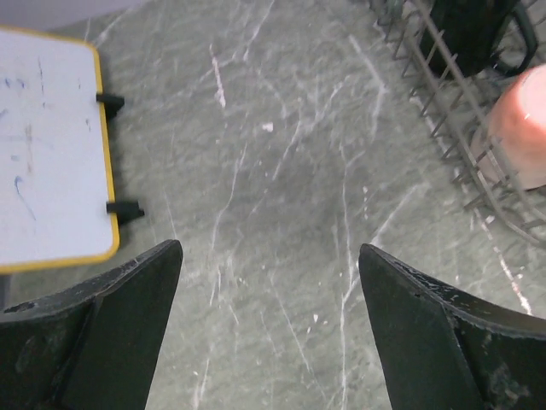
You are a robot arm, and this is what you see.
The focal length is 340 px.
### Direction in the image for moving the black cup located at (474, 25) to the pale pink cup located at (518, 114)? Pick up or down.
a: down
b: up
a

### If a person nudged the pale pink cup located at (518, 114) into line with the gripper, toward which side of the image would they nudge it?
a: right
b: left
b

### With the gripper camera fixed, should the black cup located at (474, 25) be shifted right or left to centre it horizontally?
a: right
b: left
b

